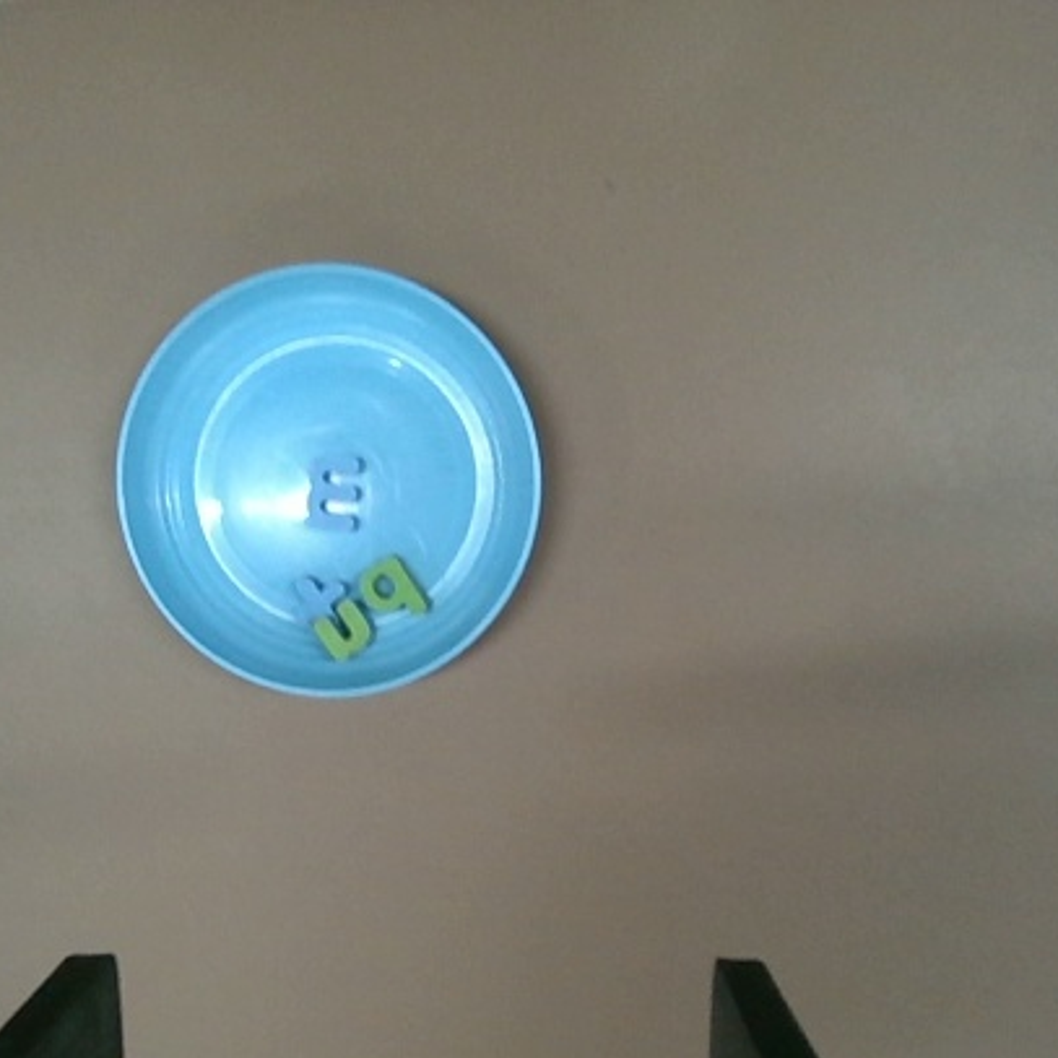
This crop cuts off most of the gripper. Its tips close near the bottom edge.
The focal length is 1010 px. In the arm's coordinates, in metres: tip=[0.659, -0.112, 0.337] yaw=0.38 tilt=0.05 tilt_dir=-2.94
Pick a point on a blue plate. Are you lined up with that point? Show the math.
Blue plate: at (328, 448)
Spot straight below the gripper: (491, 705)
Gap right in the picture ~ -0.076 m
Gap up in the picture ~ 0.127 m
Picture right, in the arm's axes = (cos(yaw), sin(yaw)) = (cos(0.38), sin(0.38)) = (0.929, 0.371)
Picture up, in the arm's axes = (-sin(yaw), cos(yaw)) = (-0.371, 0.929)
Move = gap right * picture right + gap up * picture up = -0.076 * (0.929, 0.371) + 0.127 * (-0.371, 0.929) = (-0.118, 0.090) m
Goal = tip + move = (0.659, -0.112) + (-0.118, 0.090) = (0.541, -0.022) m
Distance to move = sqrt((-0.118)**2 + 0.090**2) = 0.148 m
Lined up (within 0.02 m)? 0.148 >= 0.02, so no
